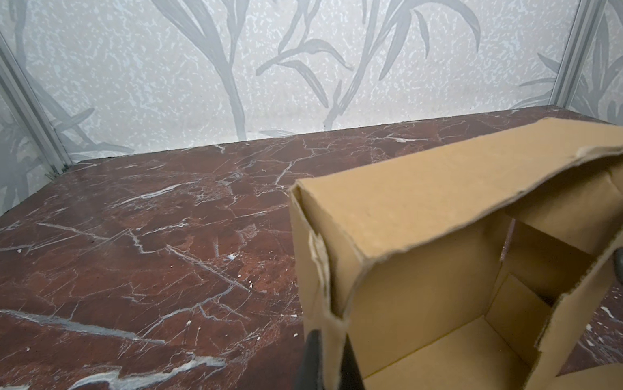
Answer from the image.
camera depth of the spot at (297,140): 23.4 inches.
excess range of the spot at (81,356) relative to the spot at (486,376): 2.5 inches.
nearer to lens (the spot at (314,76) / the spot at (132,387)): The spot at (132,387).
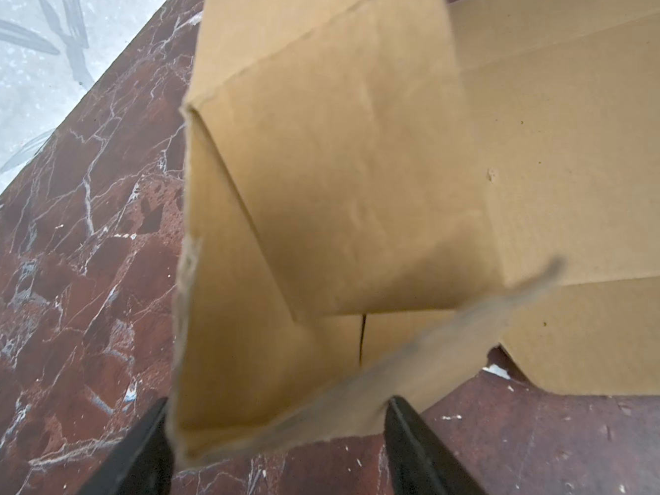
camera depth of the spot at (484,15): 9.7 inches.
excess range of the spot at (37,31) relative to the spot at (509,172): 6.2 inches.
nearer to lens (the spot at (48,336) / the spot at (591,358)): The spot at (591,358).
